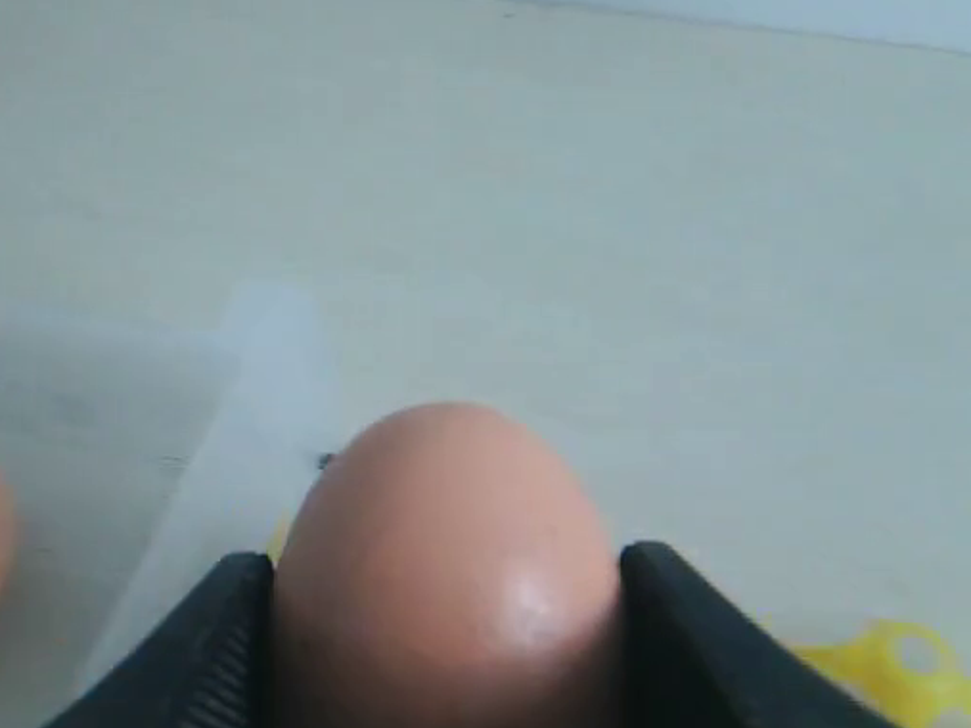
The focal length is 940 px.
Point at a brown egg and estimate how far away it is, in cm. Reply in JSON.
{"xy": [449, 612], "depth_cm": 9.4}
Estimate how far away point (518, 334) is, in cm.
30.9
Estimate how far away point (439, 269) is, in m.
0.33
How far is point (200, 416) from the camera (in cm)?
29.5
